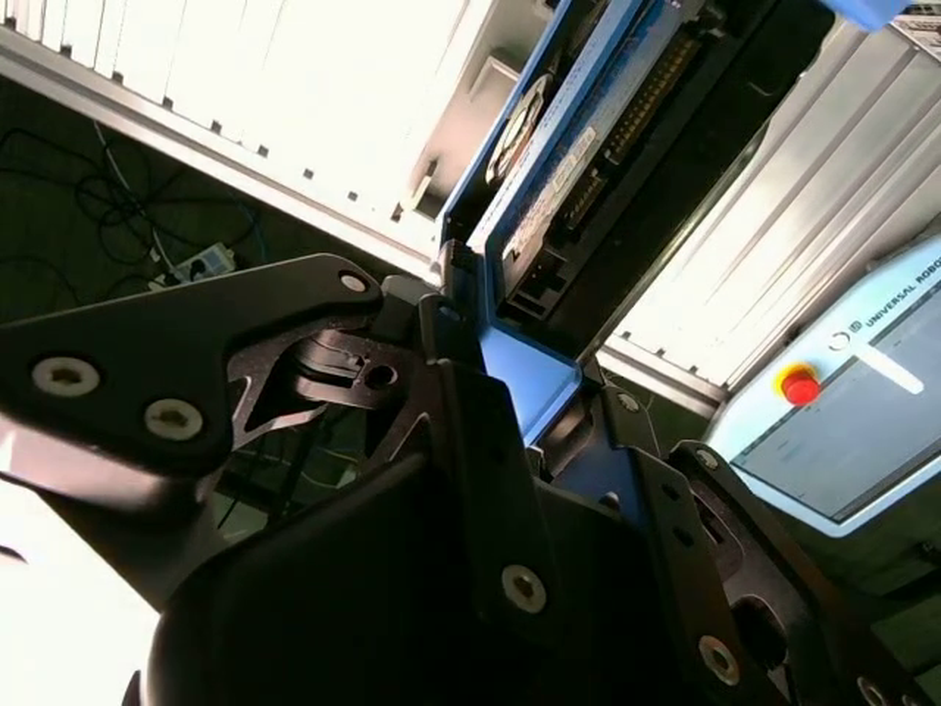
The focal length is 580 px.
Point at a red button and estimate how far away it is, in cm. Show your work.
Pixel: (802, 389)
Opposite edges: (788, 375), (814, 401)
Size in pixels = sqrt((814 - 788)**2 + (401 - 375)**2) = 37 px
True size ~ 3.2 cm
Depth = focal length * true size / size in pixels = 580 * 3.2 / 37 = 50.2 cm
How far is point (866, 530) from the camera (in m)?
1.831
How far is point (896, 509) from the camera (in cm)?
178.0
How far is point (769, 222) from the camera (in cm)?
48.9
